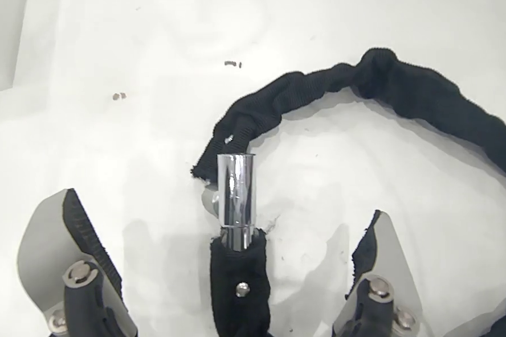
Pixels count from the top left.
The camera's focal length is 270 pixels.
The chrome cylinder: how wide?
~1.6 centimetres.
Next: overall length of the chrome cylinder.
~4.3 centimetres.
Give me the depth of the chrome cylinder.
~11.5 centimetres.
